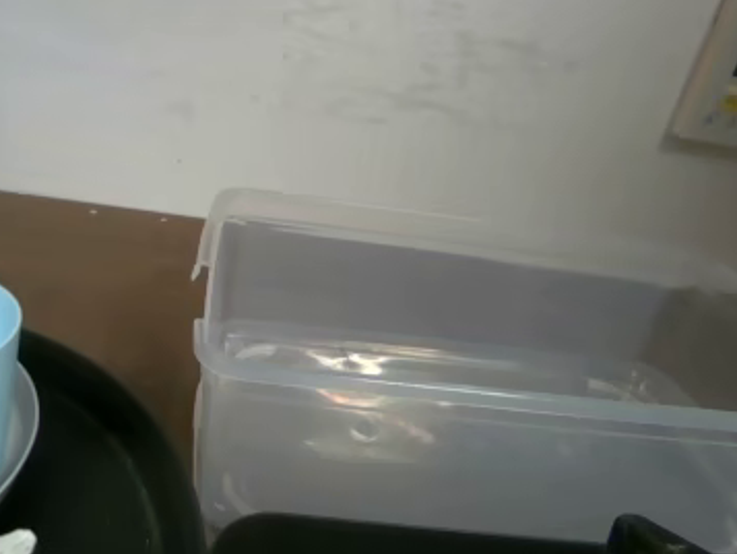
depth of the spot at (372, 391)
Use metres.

0.249m

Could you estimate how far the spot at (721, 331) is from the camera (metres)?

0.439m

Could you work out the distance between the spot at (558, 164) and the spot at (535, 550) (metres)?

0.418m

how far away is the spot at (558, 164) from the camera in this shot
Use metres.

0.633m

